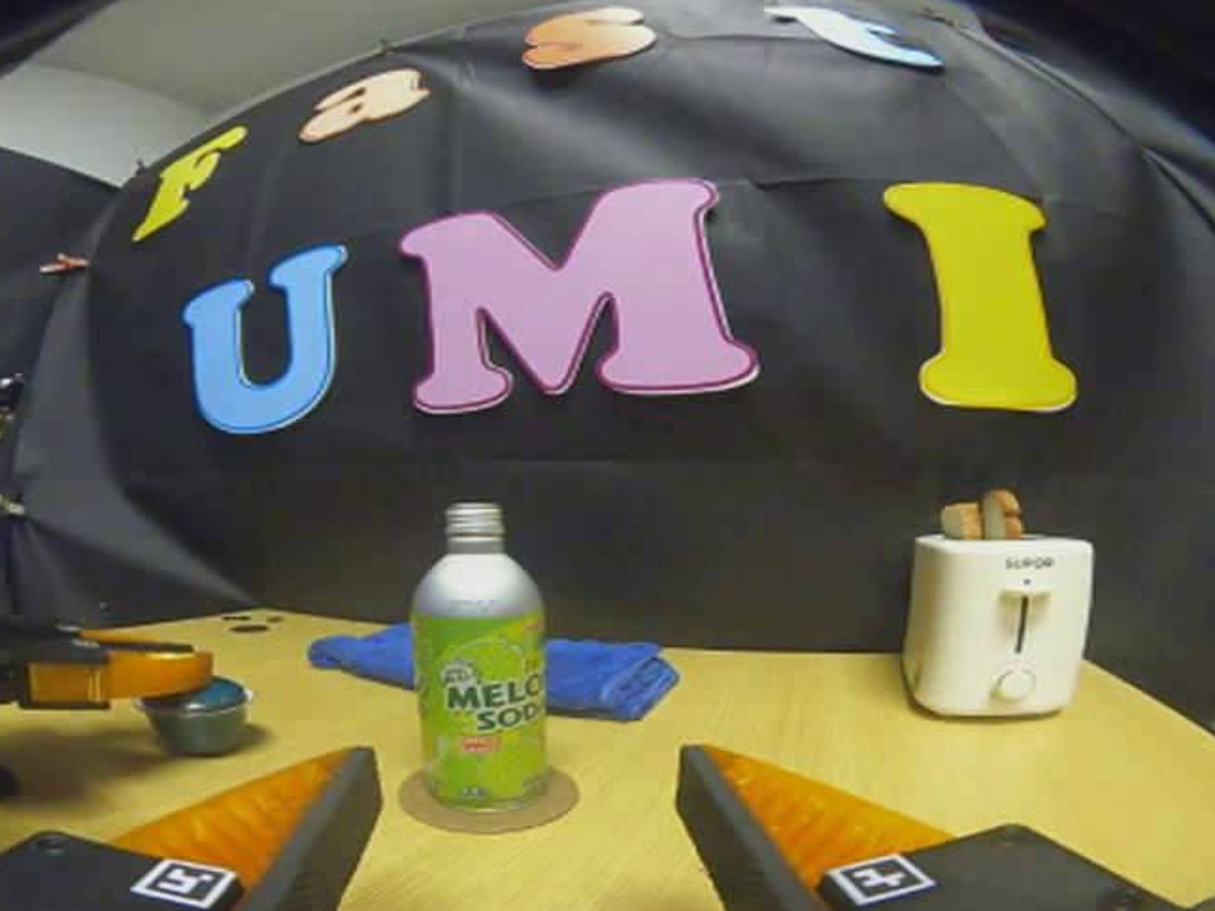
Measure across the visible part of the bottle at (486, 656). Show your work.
Physical size ≈ 6.0 cm
Opposite edges: (416, 659), (544, 655)
Size in pixels = √((544 - 416)² + (659 - 655)²) = 128 px
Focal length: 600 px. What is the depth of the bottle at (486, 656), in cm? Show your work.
Depth = focal length × physical size / size in pixels = 600 × 6.0 / 128 = 28.1 cm
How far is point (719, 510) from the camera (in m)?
0.555
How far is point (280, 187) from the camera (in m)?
0.677
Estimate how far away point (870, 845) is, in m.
0.087
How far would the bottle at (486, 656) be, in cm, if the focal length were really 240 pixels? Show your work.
Depth = focal length × physical size / size in pixels = 240 × 6.0 / 128 = 11.2 cm
